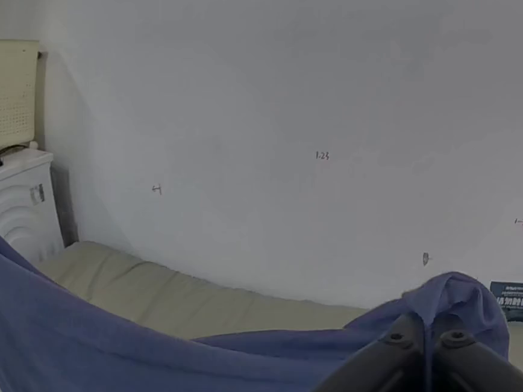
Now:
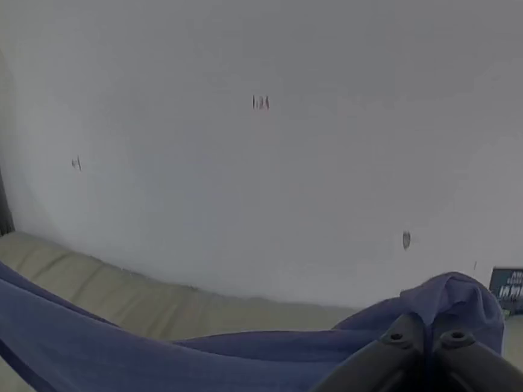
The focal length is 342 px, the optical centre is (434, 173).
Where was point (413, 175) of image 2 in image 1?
[431, 211]
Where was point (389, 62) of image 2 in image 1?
[415, 131]
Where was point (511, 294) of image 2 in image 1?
[505, 304]
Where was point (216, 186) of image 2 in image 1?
[282, 214]
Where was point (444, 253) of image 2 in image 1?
[453, 269]
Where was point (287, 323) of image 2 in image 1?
[333, 318]
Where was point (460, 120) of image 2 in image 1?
[465, 172]
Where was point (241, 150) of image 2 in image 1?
[305, 189]
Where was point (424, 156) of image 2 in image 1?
[439, 197]
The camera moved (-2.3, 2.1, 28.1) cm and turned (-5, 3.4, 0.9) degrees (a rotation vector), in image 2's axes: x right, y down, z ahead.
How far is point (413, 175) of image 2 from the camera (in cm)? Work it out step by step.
Same point in image 1: (431, 211)
Lens distortion: small
With the camera's turn undone = (431, 211) rotated by (5, -3.4, -0.9) degrees = (411, 181)
Parallax in y = 181 - 175 = 6 px, too small to triangulate
Estimated depth ≈ 72.5 cm
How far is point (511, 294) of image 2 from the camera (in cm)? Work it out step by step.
Same point in image 1: (505, 304)
Lens distortion: too large to triangulate
Estimated depth ≈ 85.1 cm
